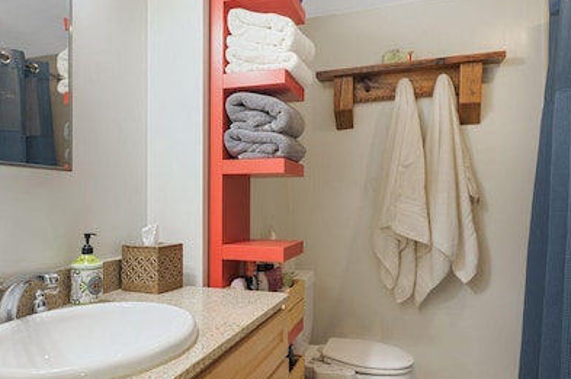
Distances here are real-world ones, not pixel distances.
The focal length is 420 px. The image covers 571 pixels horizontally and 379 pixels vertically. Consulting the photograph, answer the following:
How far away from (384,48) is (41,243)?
2104 mm

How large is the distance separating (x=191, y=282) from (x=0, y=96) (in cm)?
84

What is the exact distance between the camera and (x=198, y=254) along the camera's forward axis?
1.44m

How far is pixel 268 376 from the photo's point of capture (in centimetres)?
114

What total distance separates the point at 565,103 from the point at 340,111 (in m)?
1.10

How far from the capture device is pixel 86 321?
950mm

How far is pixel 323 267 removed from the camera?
254 cm

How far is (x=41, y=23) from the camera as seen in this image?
1.04 metres

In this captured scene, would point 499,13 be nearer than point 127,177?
No

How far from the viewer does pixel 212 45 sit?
1.51m

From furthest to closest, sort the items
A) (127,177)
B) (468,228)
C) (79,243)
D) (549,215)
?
(468,228), (549,215), (127,177), (79,243)

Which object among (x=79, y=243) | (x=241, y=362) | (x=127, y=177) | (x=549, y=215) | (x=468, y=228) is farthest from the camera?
(x=468, y=228)

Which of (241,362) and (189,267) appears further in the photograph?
(189,267)

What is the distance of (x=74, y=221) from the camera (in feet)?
3.82

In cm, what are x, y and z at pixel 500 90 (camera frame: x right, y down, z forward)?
(111, -52, 232)

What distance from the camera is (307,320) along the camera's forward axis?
213 centimetres

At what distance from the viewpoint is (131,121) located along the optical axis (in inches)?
56.0

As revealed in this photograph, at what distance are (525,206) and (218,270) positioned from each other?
5.46ft

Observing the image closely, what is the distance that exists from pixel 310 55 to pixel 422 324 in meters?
1.61

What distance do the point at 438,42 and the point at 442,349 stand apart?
167 cm

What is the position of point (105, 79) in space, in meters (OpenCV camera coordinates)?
(-0.59, -0.36, 1.30)

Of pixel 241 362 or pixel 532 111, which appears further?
pixel 532 111

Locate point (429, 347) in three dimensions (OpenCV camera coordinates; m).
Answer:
(0.77, 0.87, 2.39)
